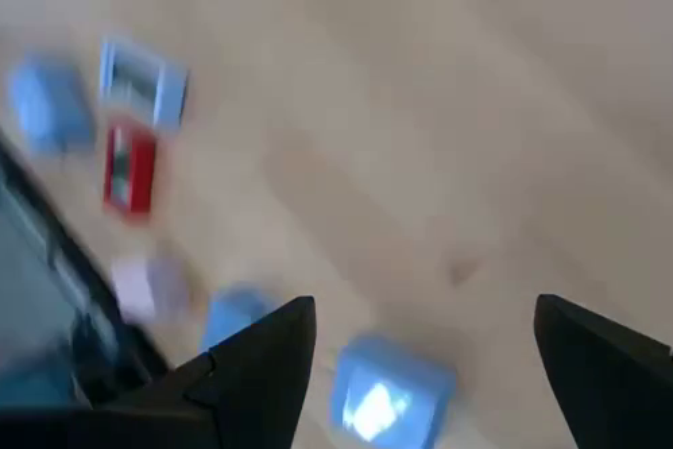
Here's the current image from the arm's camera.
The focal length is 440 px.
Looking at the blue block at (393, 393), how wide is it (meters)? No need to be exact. About 0.06 meters across.
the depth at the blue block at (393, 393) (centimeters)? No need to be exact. The depth is 21 centimeters.
